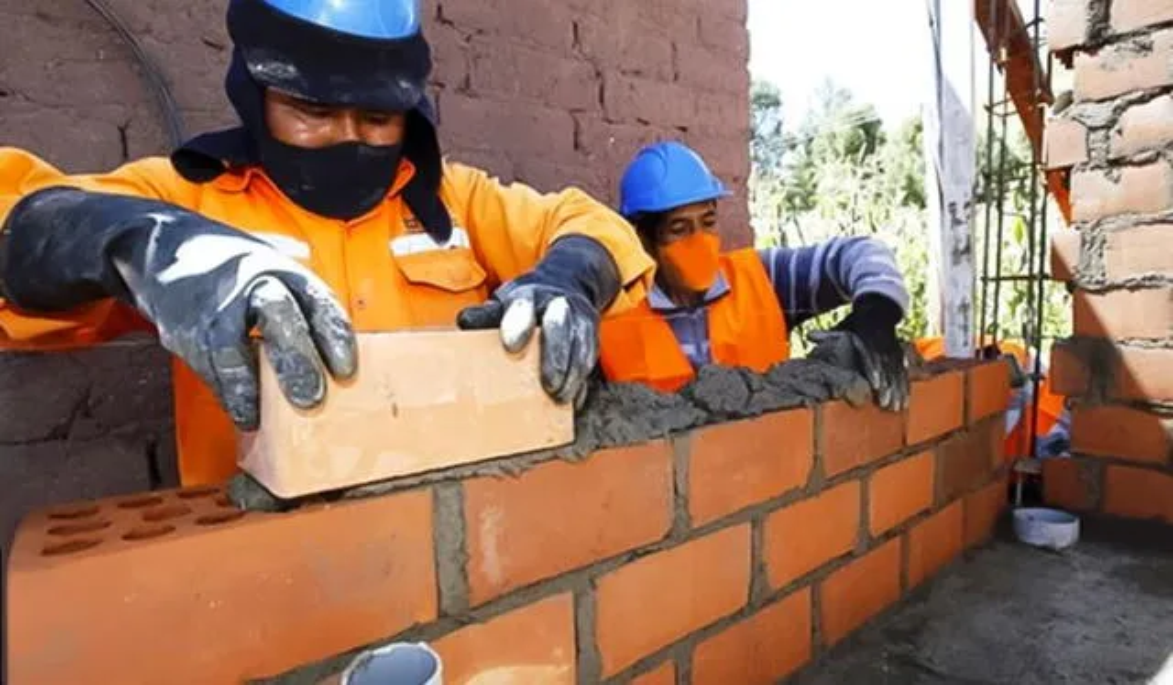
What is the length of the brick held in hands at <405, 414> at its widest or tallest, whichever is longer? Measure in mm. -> 241 mm.
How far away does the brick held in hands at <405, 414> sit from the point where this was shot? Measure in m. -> 0.748 m.
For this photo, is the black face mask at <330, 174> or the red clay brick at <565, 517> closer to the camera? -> The red clay brick.
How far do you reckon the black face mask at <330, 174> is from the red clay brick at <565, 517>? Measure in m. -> 0.478 m.
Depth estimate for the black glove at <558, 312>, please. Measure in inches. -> 32.1 in.
